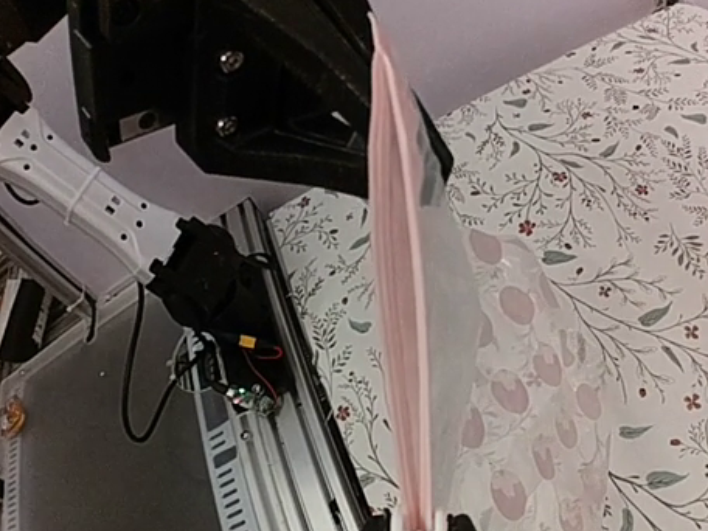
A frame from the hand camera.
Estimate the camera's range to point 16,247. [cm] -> 63.0 cm
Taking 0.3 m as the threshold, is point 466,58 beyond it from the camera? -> yes
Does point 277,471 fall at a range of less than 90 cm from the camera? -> yes
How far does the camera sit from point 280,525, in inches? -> 16.7 in
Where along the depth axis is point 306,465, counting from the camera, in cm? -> 45.0 cm
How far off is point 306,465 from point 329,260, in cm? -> 23.2 cm
